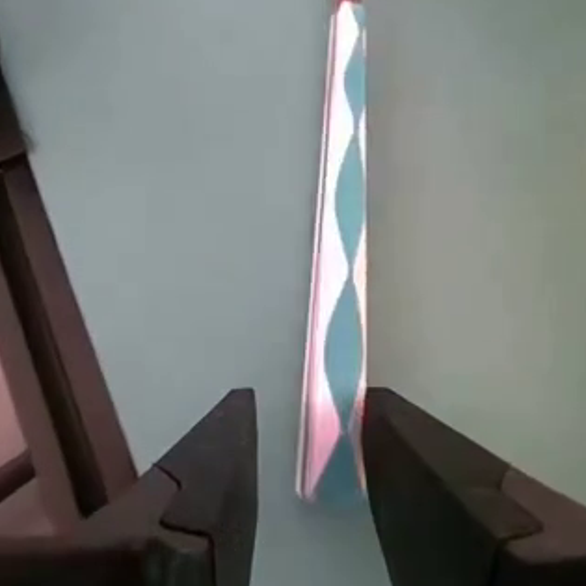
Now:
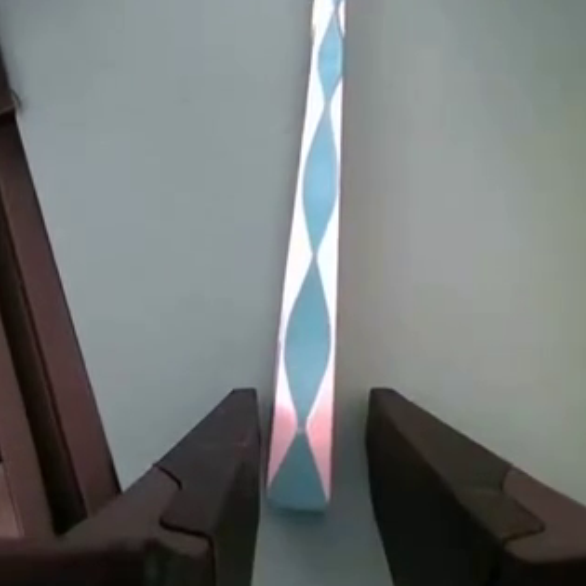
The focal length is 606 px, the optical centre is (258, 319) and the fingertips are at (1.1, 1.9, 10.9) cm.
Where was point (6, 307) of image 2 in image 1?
[32, 330]
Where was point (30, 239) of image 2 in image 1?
[47, 264]
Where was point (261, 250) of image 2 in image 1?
[277, 266]
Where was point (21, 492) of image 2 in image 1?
[54, 503]
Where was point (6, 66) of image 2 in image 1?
[17, 110]
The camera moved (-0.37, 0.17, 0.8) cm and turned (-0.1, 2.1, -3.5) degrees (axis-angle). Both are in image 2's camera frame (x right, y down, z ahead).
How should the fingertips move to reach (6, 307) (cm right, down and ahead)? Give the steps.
Same point in image 1: (32, 330)
Lens distortion: small
Corrected for the turn = (32, 330) rotated by (0.1, -2.1, 3.5) degrees = (6, 314)
Shift in y = 314 − 307 = 7 px, too small to triangulate
Depth by eye ≈ 11.8 cm
Right of the camera = (x − centre x) × depth ÷ focal length = (6 − 258) × 11.8 ÷ 606 = -4.9 cm
Down from the camera = (y − centre y) × depth ÷ focal length = (307 − 319) × 11.8 ÷ 606 = -0.2 cm
Offset = (right, down, depth) − fingertips = (-4.9, -0.2, 11.8) − (1.1, 1.9, 10.9) = (-6.0, -2.1, 0.9) cm
Between the fingers? no
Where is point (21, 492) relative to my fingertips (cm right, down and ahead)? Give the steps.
Same point in image 1: (54, 503)
Lens distortion: small
Corrected for the turn = (54, 503) rotated by (0.1, -2.1, 3.5) degrees = (18, 491)
Shift in x = 18 − 21 = -3 px, too small to triangulate
Depth by eye ≈ 11.0 cm
Right of the camera = (x − centre x) × depth ÷ focal length = (21 − 258) × 11.0 ÷ 606 = -4.3 cm
Down from the camera = (y − centre y) × depth ÷ focal length = (492 − 319) × 11.0 ÷ 606 = 3.1 cm
Offset = (right, down, depth) − fingertips = (-4.3, 3.1, 11.0) − (1.1, 1.9, 10.9) = (-5.4, 1.2, 0.1) cm
Between the fingers? no
